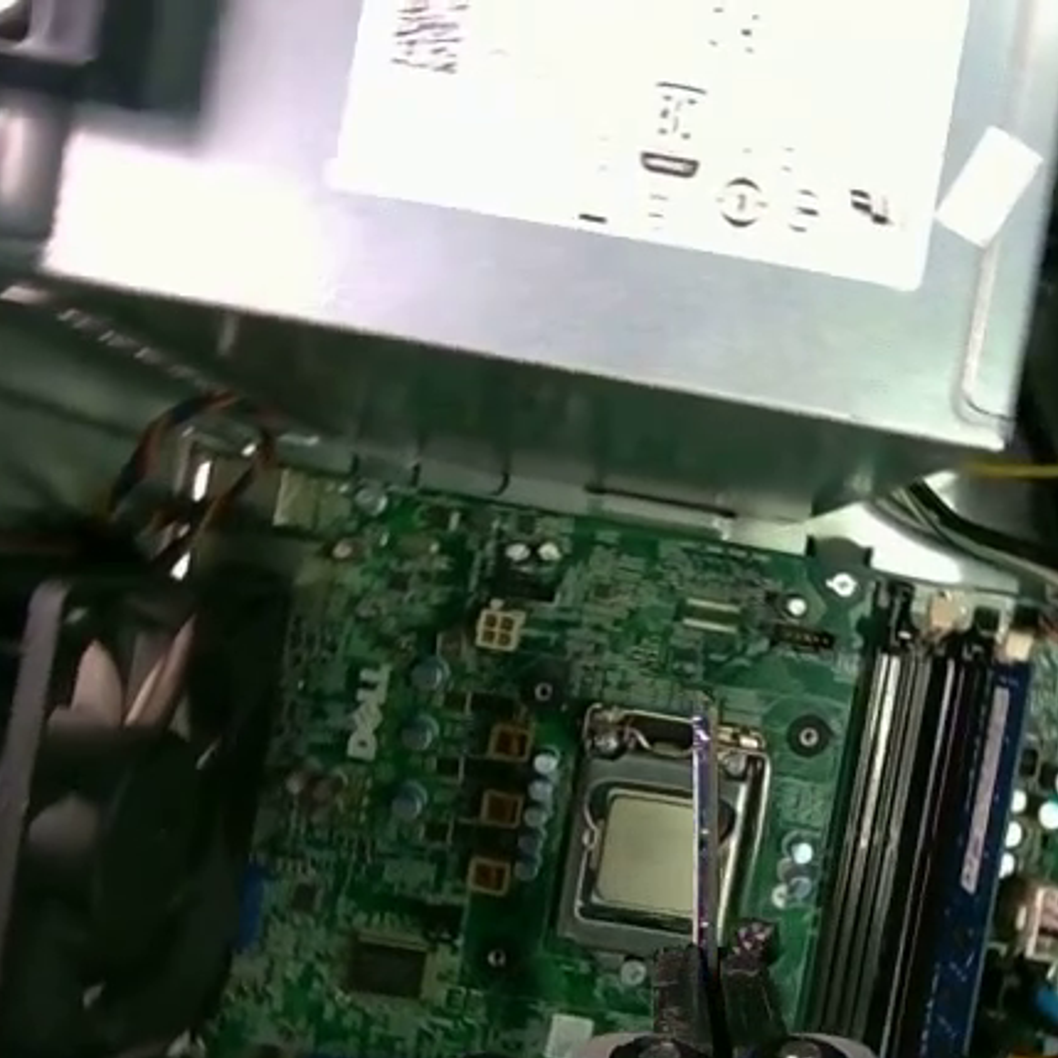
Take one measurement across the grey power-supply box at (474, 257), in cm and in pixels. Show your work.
Physical size ≈ 13.2 cm
Edge pixels: (38, 257), (1037, 257)
Size in pixels = 1037 - 38 = 999 px
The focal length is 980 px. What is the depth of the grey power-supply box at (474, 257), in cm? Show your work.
Depth = focal length * physical size / size in pixels = 980 * 13.2 / 999 = 12.9 cm
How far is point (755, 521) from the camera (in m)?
0.281
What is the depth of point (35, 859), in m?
0.139
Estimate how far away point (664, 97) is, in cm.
12.9
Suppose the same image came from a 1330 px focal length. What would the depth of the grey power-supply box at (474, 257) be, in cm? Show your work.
Depth = focal length * physical size / size in pixels = 1330 * 13.2 / 999 = 17.6 cm
